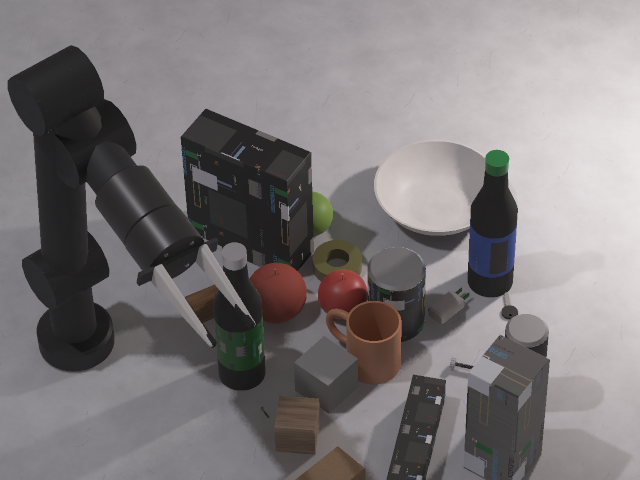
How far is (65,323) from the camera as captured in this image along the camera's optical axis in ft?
9.56

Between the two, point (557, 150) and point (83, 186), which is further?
point (557, 150)

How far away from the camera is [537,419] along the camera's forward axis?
277.9 centimetres

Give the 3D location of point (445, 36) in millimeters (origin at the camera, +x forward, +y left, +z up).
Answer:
(3365, -182, 296)

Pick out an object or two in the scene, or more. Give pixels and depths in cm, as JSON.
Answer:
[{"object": "cube", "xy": [297, 425], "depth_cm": 283.2}]

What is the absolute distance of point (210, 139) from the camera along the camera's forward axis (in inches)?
116.73

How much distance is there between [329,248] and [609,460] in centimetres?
48.3

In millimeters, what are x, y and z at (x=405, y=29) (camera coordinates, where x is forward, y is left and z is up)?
(3377, -125, 307)

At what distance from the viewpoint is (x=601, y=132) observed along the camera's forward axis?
127.13 inches

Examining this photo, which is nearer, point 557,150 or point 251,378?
point 251,378

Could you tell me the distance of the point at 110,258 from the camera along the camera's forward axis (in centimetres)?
308.7

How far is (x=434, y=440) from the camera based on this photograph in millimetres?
2865

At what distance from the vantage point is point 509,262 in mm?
2992

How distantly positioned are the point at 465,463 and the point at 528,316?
0.643 feet

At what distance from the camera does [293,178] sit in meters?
2.93

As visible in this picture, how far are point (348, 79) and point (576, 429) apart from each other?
69.0cm

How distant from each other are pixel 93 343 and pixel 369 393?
357mm

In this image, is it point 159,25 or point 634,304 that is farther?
point 159,25
